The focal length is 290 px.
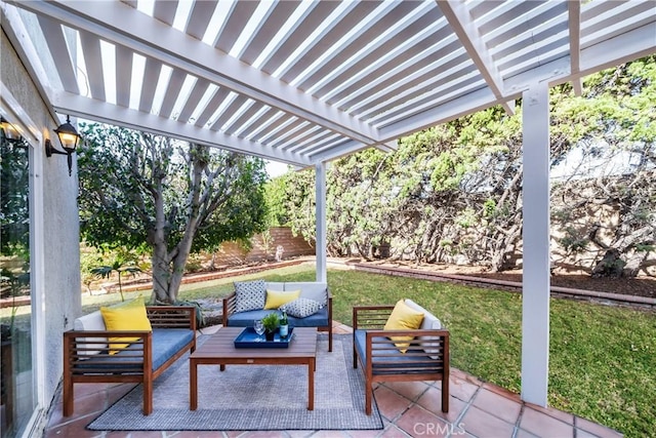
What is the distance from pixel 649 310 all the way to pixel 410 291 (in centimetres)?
353

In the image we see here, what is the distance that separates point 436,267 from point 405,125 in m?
4.91

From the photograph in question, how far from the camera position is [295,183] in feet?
34.2

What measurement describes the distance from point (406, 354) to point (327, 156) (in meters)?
3.34

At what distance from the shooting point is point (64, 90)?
118 inches

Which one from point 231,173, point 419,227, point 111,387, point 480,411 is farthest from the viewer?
point 419,227

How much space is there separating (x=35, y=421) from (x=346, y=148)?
174 inches

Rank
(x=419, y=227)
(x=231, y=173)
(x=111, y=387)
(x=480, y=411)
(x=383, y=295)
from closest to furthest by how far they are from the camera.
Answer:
(x=480, y=411) → (x=111, y=387) → (x=231, y=173) → (x=383, y=295) → (x=419, y=227)

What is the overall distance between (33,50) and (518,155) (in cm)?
717

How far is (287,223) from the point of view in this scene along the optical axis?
10.5 meters

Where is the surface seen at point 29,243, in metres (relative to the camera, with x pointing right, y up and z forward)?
(-2.43, -0.20, 2.34)

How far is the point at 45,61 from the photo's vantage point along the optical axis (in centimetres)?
266

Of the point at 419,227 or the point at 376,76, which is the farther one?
the point at 419,227

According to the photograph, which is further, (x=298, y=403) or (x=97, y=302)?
(x=97, y=302)

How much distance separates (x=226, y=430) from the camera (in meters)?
2.35

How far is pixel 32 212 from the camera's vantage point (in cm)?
240

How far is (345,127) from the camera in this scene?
3.55 m

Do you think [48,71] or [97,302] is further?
[97,302]

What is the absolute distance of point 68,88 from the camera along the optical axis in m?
2.95

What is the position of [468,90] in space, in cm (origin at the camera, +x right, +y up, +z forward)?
(145, 131, 296)

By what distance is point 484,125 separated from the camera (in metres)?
5.98

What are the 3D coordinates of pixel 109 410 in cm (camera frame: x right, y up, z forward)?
(-197, -172, 259)

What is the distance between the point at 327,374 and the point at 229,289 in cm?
440
